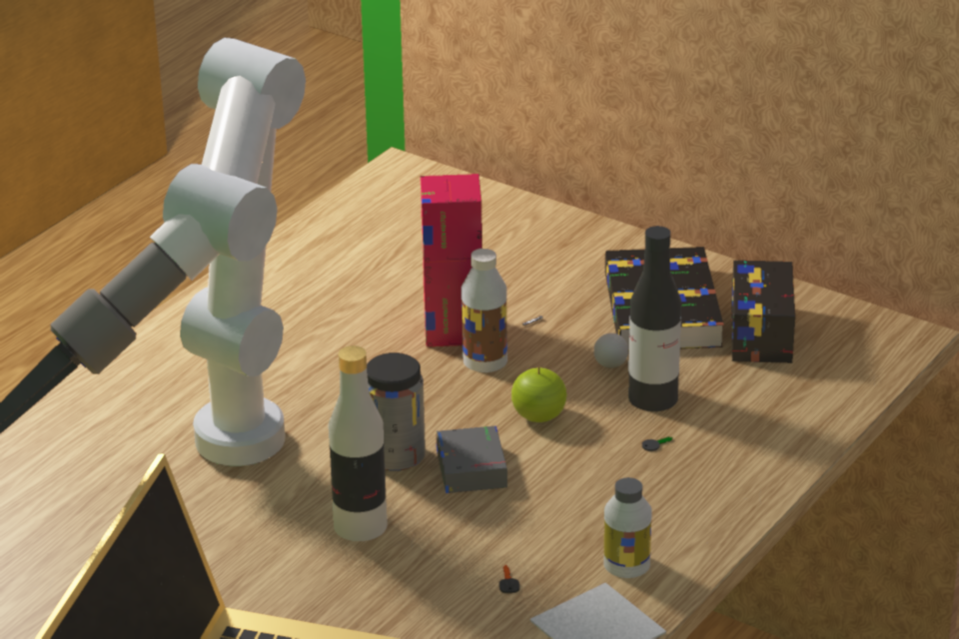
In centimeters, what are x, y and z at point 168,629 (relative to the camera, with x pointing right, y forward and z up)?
(-31.8, 262.0, -31.7)

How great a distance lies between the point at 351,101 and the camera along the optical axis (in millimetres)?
5100

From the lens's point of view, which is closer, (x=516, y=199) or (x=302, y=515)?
(x=302, y=515)

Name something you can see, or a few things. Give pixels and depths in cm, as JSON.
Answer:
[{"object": "bottle", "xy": [627, 530], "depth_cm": 275.4}]

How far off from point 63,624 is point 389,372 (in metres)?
0.600

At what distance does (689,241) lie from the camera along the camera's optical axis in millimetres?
3443

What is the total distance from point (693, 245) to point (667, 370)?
0.449 meters

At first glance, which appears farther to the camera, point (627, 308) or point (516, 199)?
point (516, 199)

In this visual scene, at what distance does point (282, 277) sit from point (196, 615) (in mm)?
745

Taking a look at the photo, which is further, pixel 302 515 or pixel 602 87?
pixel 602 87

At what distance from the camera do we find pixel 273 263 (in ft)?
11.009

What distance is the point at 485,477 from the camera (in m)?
2.919

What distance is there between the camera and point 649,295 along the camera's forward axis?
297.8 centimetres

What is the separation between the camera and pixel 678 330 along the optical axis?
3.013 m

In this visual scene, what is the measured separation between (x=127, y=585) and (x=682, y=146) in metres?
1.141

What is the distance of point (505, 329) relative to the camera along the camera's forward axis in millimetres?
3120

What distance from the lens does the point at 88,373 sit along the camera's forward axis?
10.305 ft

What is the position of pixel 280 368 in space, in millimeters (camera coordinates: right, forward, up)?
(-245, 3144, -61)
